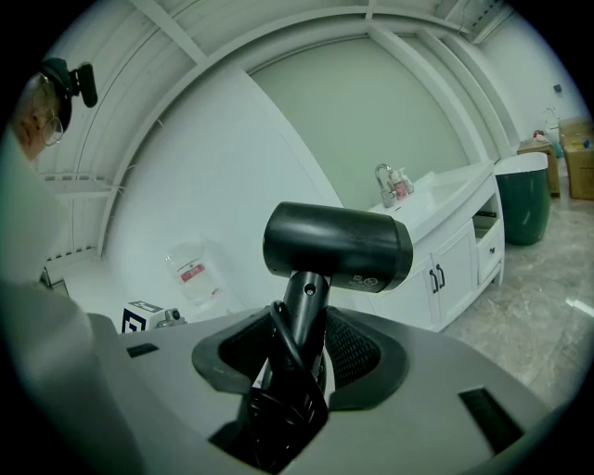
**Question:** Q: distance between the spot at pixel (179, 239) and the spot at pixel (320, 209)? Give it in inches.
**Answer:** 57.5 inches

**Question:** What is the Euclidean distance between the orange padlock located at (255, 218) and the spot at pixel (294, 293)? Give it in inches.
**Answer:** Not in frame

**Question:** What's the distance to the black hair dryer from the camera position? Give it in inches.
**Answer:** 4.1 inches

